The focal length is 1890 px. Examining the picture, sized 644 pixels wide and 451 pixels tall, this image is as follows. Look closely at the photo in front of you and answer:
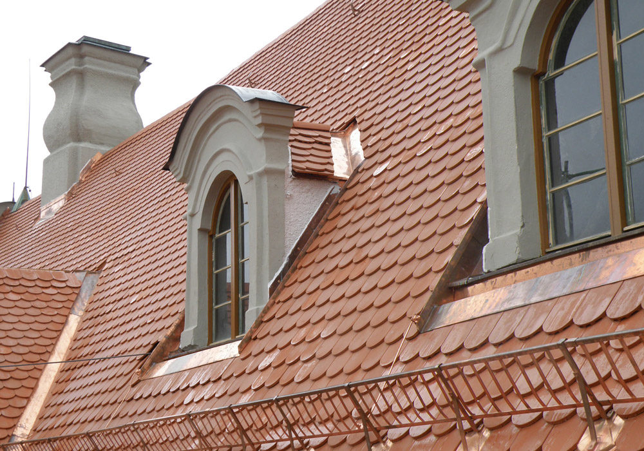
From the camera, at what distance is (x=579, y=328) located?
286 inches

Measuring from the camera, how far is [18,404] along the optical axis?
58.3 feet

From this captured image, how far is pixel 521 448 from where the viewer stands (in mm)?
6875

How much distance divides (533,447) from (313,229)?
263 inches

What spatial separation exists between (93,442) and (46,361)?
5.48 meters

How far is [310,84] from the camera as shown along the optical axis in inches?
690

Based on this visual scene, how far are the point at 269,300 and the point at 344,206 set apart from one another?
855 mm

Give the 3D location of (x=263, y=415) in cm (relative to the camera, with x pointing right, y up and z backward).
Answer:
(-33, -107, -1059)

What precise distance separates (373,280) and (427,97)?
8.16 feet

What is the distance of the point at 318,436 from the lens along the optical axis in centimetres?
821

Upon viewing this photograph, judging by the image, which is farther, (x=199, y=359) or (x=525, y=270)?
(x=199, y=359)

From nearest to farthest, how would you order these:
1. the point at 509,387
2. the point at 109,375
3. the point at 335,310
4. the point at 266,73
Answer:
the point at 509,387 → the point at 335,310 → the point at 109,375 → the point at 266,73

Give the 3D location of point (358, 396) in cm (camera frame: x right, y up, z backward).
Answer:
(18, -85, -935)

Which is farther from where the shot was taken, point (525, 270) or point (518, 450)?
point (525, 270)

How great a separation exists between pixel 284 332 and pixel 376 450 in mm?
3356

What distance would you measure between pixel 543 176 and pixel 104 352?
9088 millimetres

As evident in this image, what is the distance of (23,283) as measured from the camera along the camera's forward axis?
1993 cm

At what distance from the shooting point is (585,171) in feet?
27.3

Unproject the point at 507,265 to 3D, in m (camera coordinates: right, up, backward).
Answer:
(0.86, -0.19, -8.77)

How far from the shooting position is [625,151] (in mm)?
7863

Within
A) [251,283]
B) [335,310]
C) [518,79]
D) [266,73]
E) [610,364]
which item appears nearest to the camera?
[610,364]

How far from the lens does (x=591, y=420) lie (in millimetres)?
6274

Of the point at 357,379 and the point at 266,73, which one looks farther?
the point at 266,73
